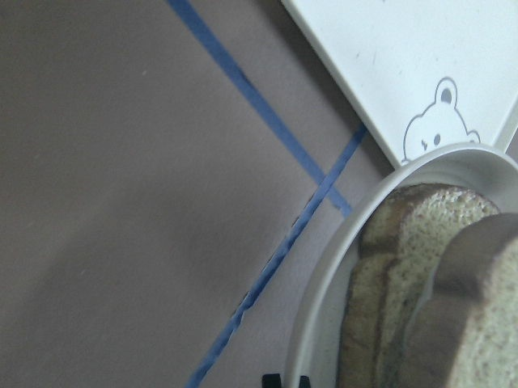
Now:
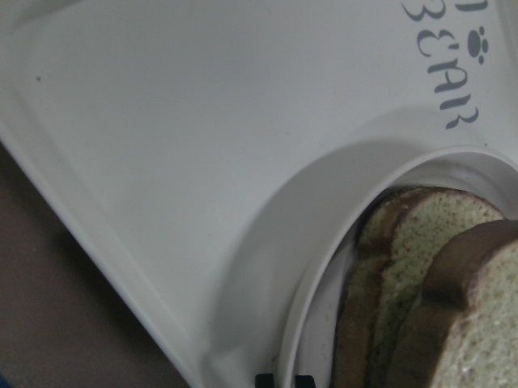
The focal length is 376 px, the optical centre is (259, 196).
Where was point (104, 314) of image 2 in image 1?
[272, 24]
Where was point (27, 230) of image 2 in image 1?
out of view
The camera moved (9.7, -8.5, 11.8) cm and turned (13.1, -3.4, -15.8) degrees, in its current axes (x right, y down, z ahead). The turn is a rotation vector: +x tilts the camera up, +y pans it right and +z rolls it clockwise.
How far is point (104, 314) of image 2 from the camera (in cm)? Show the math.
Same point in image 1: (272, 24)
Lens distortion: small
Without the rotation = (272, 24) rotated by (-13.1, 3.4, 15.8) degrees = (325, 130)
Disparity in x = 325 - 104 = 221 px
Pixels from centre = 325 - 259 = 66 px
Depth = (focal length × move right - pixels from centre × move ahead) / disparity = (376 × 9.7 - 66 × 11.8) / 221 = (3647.2 - 778.8) / 221 = 2868.4 / 221 = 13.0 cm
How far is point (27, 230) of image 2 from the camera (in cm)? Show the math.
Same point in image 1: out of view, so can't triangulate
Depth by eye ≈ 11.9 cm
